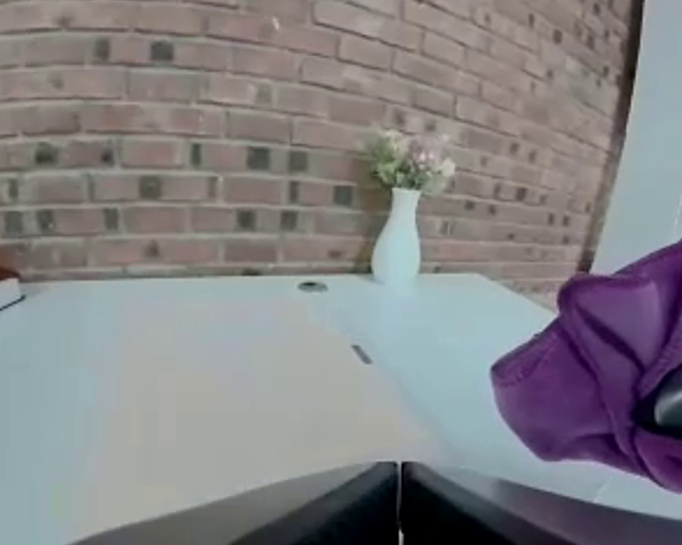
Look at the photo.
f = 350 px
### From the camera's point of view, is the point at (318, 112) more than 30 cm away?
yep

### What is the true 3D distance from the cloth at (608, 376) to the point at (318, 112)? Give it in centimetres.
71.6 cm

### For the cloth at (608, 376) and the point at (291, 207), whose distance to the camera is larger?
the point at (291, 207)

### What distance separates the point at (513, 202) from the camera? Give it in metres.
0.965 m

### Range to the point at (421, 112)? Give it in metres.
0.773 m

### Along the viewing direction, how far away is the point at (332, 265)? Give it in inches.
32.4 in

